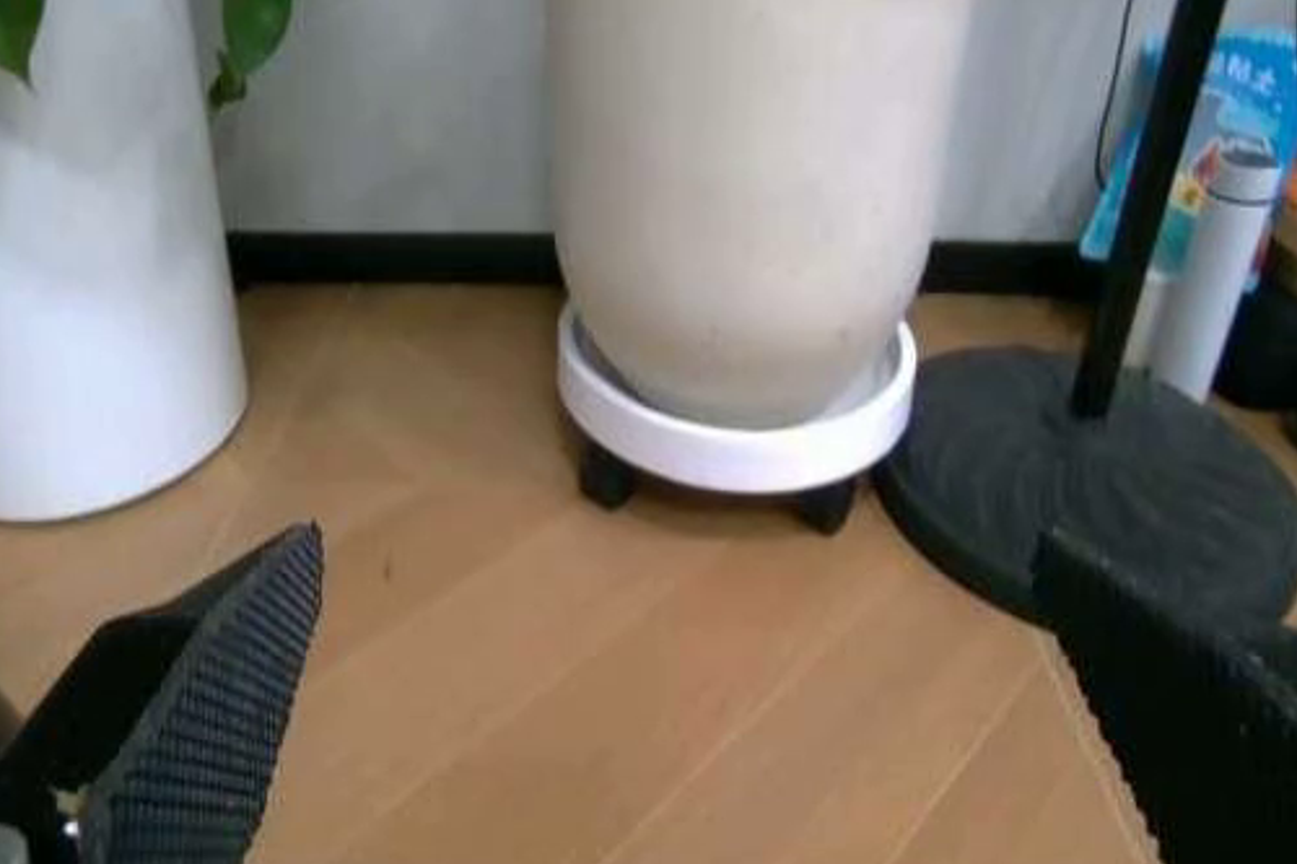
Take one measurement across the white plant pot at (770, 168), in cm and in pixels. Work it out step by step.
True size ≈ 35.1 cm
Endpoints: (556, 168), (942, 168)
Size in pixels = 942 − 556 = 386 px
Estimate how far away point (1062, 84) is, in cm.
114.5
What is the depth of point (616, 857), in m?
0.62
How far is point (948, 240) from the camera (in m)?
1.25
